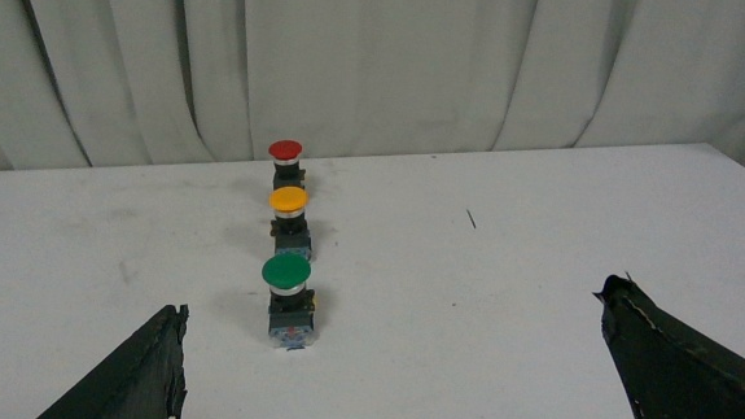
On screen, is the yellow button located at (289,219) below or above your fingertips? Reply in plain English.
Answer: The yellow button located at (289,219) appears above the fingertips in the photo.
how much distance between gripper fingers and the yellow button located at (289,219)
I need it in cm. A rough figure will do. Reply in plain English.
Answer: 40 centimeters from the fingertips.
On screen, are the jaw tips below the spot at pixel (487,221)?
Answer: Yes.
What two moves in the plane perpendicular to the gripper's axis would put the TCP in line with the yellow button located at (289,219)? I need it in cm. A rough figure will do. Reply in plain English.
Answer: Move the gripper 5 centimeters left and 20 centimeters down.
